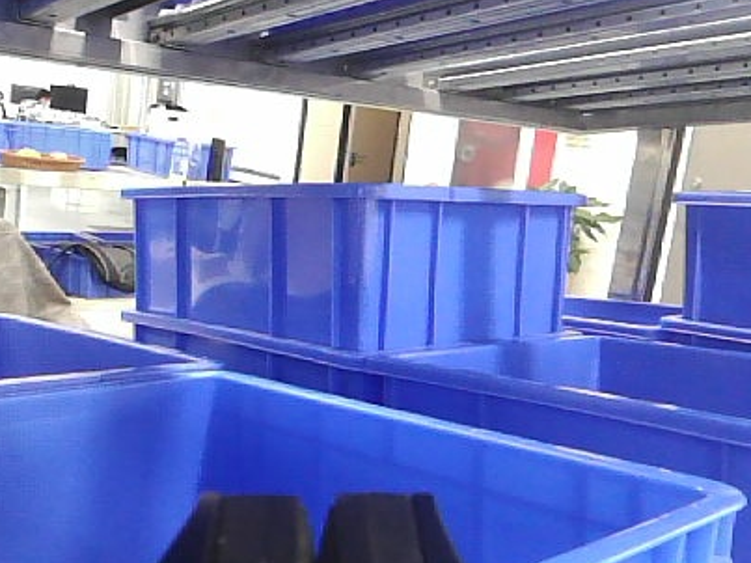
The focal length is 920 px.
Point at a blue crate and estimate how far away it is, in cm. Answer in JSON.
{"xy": [353, 267], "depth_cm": 81.9}
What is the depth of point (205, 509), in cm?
11.0
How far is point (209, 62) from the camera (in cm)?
110.7
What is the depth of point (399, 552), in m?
0.10
